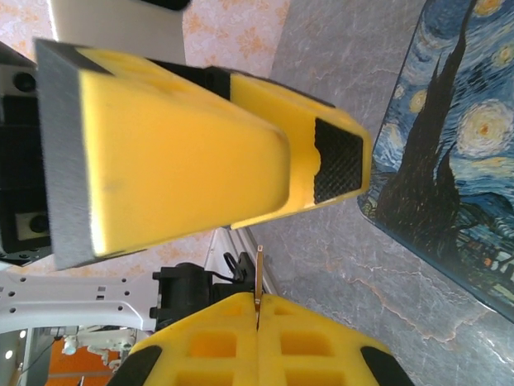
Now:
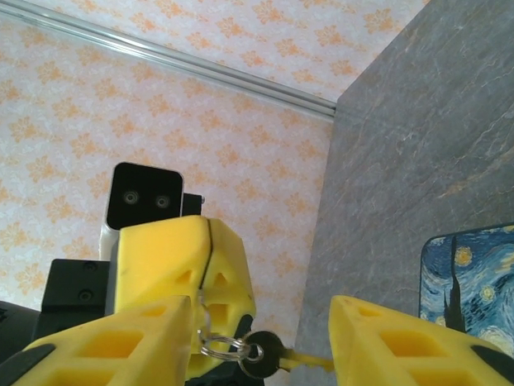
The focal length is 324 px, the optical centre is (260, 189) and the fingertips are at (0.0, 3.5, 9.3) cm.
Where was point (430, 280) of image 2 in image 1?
[424, 43]
